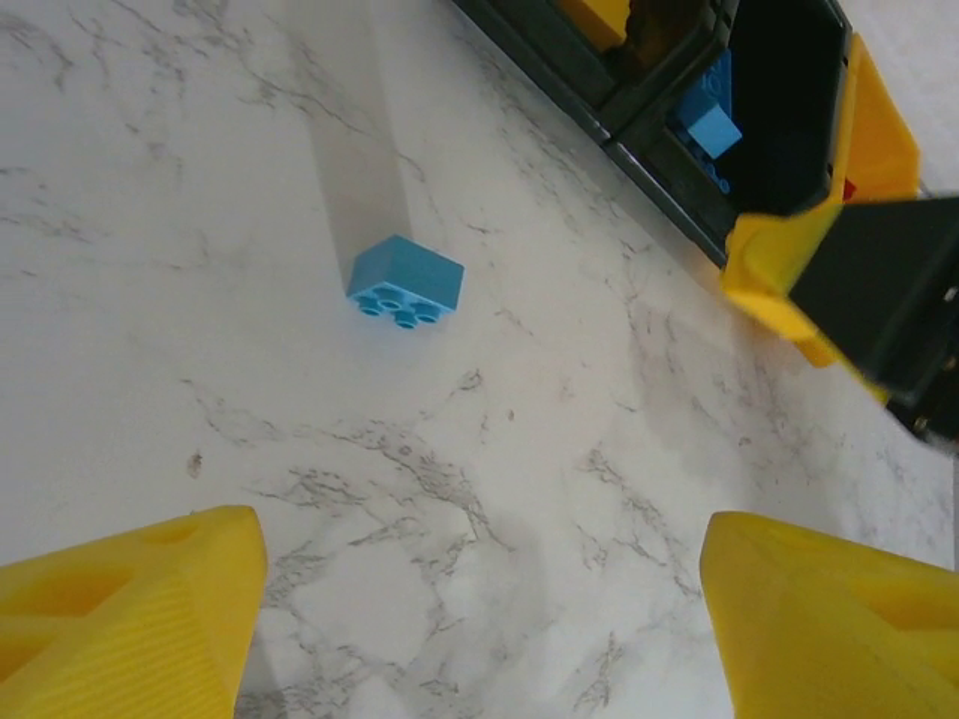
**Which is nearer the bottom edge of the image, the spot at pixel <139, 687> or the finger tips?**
the spot at pixel <139, 687>

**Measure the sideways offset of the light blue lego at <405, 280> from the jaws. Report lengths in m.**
0.029 m left

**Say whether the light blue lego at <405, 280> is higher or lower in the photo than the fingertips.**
higher

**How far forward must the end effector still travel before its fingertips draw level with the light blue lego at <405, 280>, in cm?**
12.7 cm

